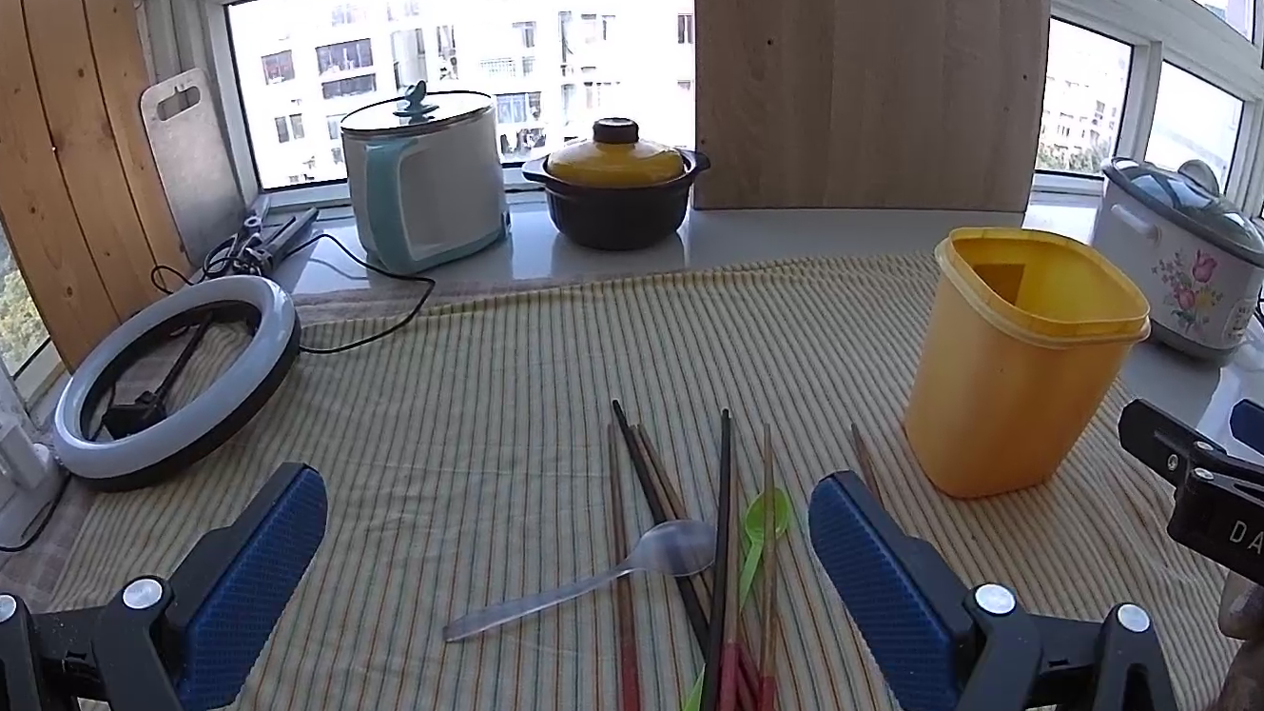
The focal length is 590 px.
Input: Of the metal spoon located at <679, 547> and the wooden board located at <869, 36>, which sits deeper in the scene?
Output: The wooden board lies farther out.
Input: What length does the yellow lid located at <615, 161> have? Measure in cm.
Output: around 12.5 centimeters
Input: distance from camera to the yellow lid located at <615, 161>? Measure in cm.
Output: That's 55.6 centimeters.
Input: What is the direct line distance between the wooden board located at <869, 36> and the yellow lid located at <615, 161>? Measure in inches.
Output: Roughly 14.0 inches in a straight line.
